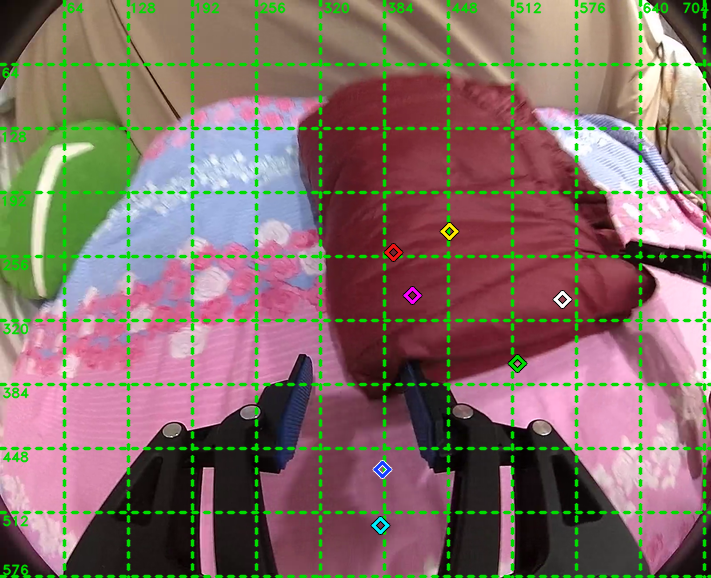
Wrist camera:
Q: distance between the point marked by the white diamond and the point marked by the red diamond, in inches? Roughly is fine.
4 inches
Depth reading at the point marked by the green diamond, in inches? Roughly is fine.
6 inches
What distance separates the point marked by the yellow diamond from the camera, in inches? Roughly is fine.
5 inches
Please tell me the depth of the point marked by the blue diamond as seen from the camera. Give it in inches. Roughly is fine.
5 inches
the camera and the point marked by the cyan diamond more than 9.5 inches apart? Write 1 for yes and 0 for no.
0
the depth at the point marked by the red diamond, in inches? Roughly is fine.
5 inches
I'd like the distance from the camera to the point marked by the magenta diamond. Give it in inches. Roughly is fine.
5 inches
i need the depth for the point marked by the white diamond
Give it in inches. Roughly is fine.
5 inches
